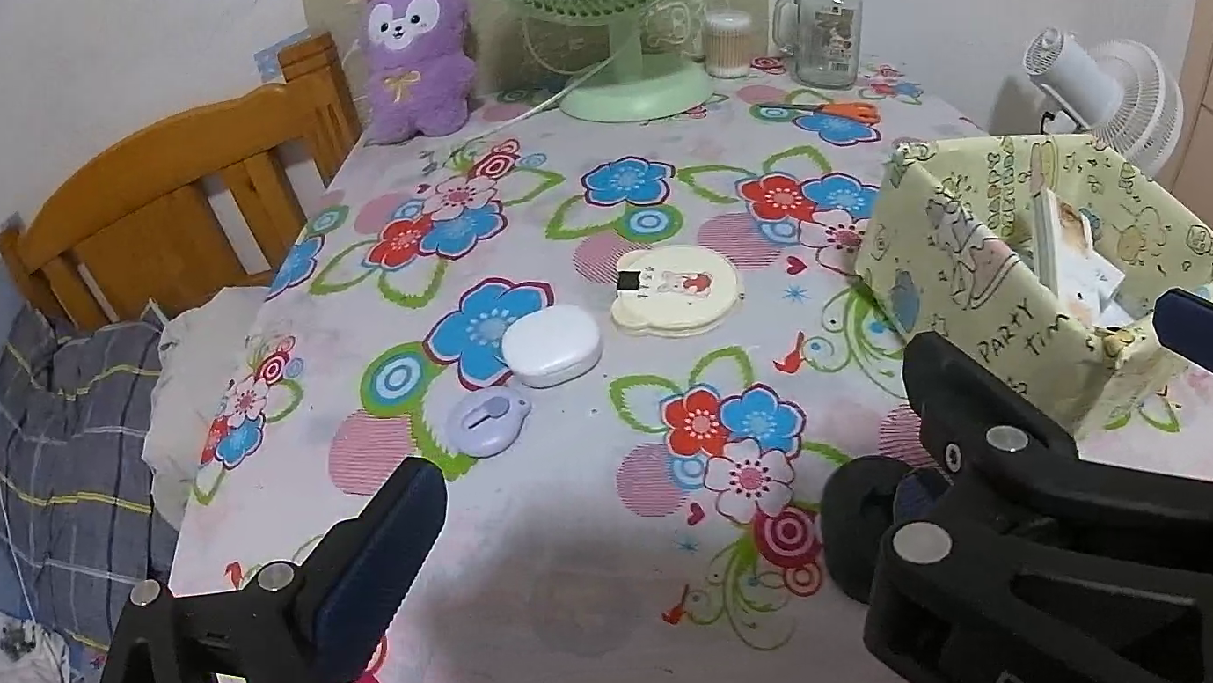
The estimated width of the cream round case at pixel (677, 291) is 7 cm.
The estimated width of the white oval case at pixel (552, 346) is 5 cm.
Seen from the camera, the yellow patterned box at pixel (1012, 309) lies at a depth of 19 cm.
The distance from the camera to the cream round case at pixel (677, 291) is 32 cm.
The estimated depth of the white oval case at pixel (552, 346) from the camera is 28 cm.
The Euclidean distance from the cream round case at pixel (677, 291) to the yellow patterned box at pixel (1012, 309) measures 19 cm.
